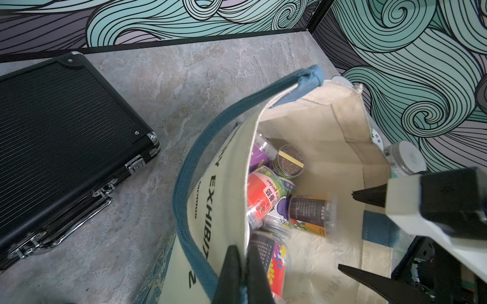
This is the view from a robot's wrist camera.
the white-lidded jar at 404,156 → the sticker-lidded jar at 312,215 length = 32.5cm
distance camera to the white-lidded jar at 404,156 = 40.1cm
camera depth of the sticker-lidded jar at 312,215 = 25.8cm
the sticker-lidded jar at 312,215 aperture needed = 7.0cm
